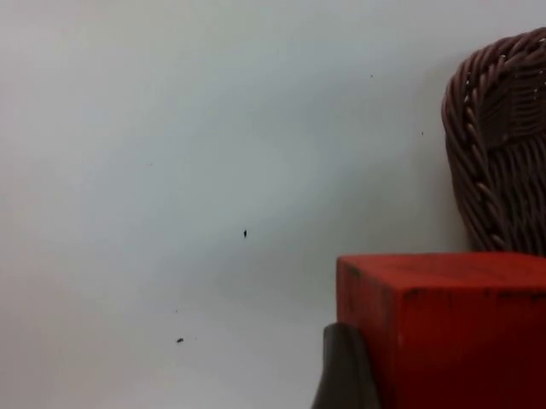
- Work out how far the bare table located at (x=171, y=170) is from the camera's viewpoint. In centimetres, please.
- 27.3 centimetres
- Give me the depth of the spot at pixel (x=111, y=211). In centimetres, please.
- 26.7 centimetres
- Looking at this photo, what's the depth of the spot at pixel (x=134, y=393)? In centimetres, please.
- 25.8 centimetres
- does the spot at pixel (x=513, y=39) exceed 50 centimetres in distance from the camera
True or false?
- false
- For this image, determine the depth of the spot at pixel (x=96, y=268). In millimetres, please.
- 263 millimetres
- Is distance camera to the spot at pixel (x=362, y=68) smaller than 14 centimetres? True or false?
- false
